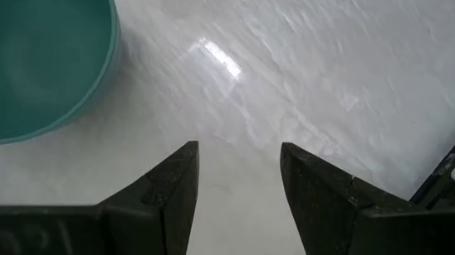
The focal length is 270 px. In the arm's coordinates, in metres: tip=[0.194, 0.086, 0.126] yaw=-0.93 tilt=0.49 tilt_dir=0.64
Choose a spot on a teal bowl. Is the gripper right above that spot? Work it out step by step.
Teal bowl: pixel (34, 36)
Going straight down, the gripper lands at: (227, 146)
Error right in the image ≈ -0.180 m
Error up in the image ≈ 0.100 m
Image right, in the arm's axes = (cos(yaw), sin(yaw)) = (cos(-0.93), sin(-0.93)) = (0.598, -0.802)
Image up, in the arm's axes = (-sin(yaw), cos(yaw)) = (0.802, 0.598)
Move = error right × image right + error up × image up = -0.180 × (0.598, -0.802) + 0.100 × (0.802, 0.598) = (-0.027, 0.204) m
Target = tip + move = (0.194, 0.086) + (-0.027, 0.204) = (0.167, 0.290) m
Distance to move = √((-0.027)² + 0.204²) = 0.206 m
Lined up (within 0.02 m)? 0.206 ≥ 0.02, so no
